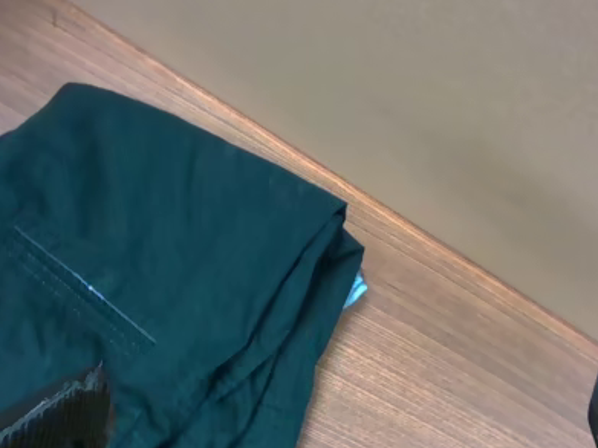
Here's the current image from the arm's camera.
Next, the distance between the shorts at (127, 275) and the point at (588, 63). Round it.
approximately 0.34 metres

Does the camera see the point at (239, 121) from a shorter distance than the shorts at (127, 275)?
nope

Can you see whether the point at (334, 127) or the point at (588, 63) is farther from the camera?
the point at (334, 127)

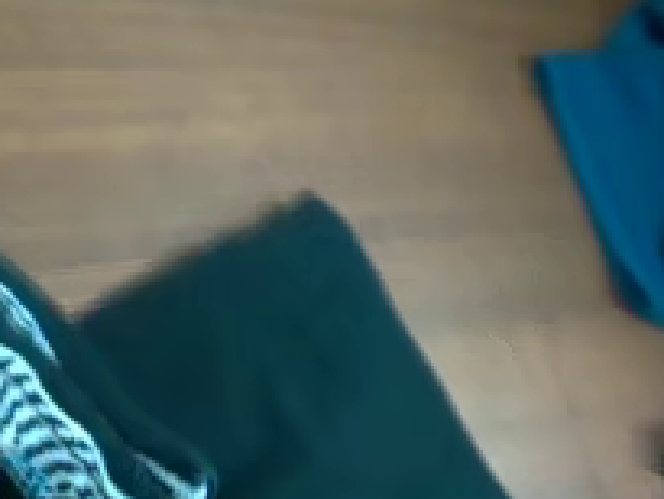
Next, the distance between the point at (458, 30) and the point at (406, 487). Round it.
approximately 0.28 metres

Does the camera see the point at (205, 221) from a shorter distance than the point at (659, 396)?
yep

